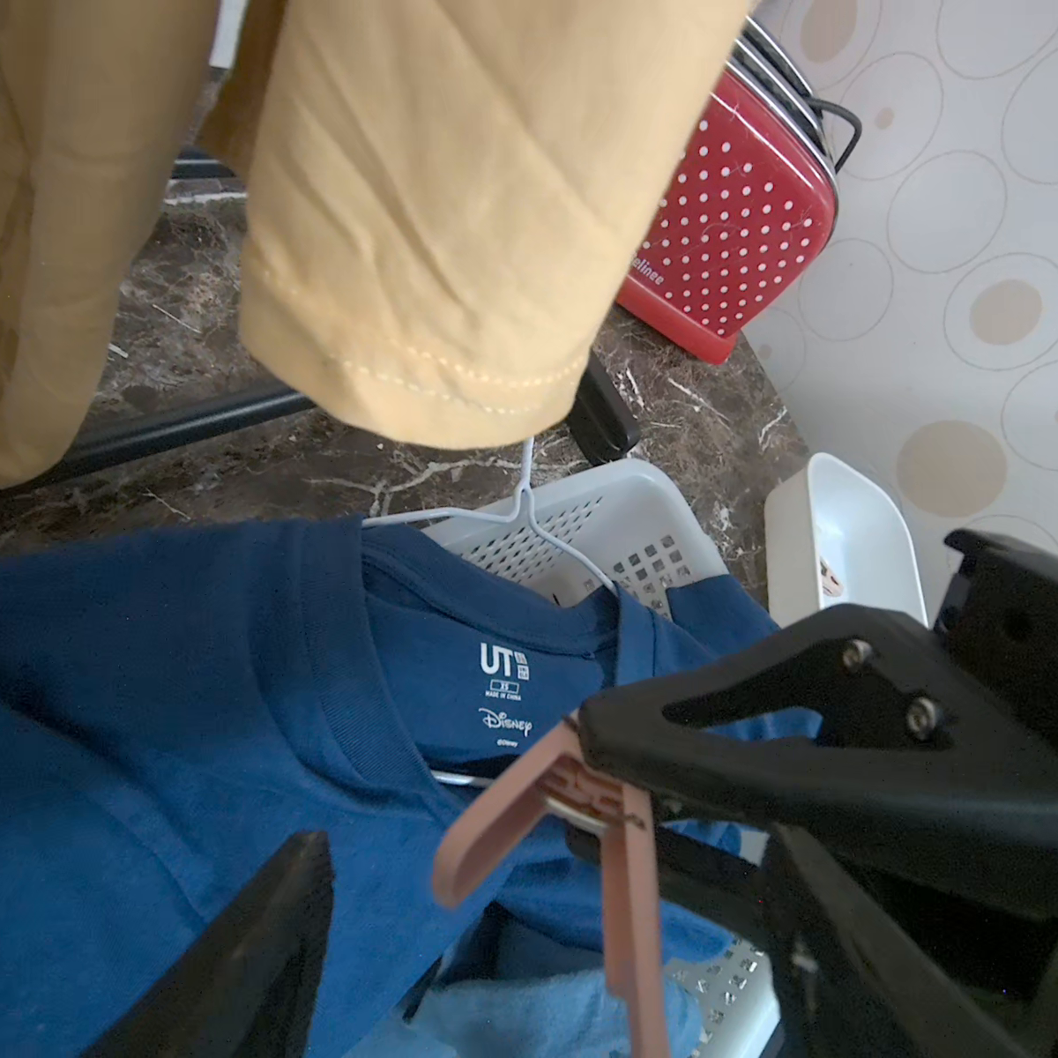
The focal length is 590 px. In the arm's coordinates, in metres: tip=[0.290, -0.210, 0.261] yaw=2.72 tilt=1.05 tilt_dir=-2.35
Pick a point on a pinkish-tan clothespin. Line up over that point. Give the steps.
Pinkish-tan clothespin: at (504, 820)
Spot straight below the gripper: (514, 862)
Error right in the picture ≈ -0.002 m
Error up in the picture ≈ 0.007 m
Picture right, in the arm's axes = (cos(yaw), sin(yaw)) = (cos(2.72), sin(2.72)) = (-0.912, 0.409)
Picture up, in the arm's axes = (-sin(yaw), cos(yaw)) = (-0.409, -0.912)
Move = error right * picture right + error up * picture up = -0.002 * (-0.912, 0.409) + 0.007 * (-0.409, -0.912) = (-0.001, -0.007) m
Goal = tip + move = (0.290, -0.210) + (-0.001, -0.007) = (0.289, -0.217) m
Length of the move = sqrt((-0.001)^2 + (-0.007)^2) = 0.007 m
Lined up before the move (within 0.02 m)? 0.007 < 0.02, so yes
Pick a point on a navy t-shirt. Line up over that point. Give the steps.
Navy t-shirt: at (71, 733)
Spot straight below the gripper: (514, 862)
Error right in the picture ≈ -0.080 m
Error up in the picture ≈ 0.031 m
Picture right, in the arm's axes = (cos(yaw), sin(yaw)) = (cos(2.72), sin(2.72)) = (-0.912, 0.409)
Picture up, in the arm's axes = (-sin(yaw), cos(yaw)) = (-0.409, -0.912)
Move = error right * picture right + error up * picture up = -0.080 * (-0.912, 0.409) + 0.031 * (-0.409, -0.912) = (0.060, -0.061) m
Goal = tip + move = (0.290, -0.210) + (0.060, -0.061) = (0.350, -0.271) m
Length of the move = sqrt(0.060^2 + (-0.061)^2) = 0.086 m
Lined up before the move (within 0.02 m)? 0.086 >= 0.02, so no
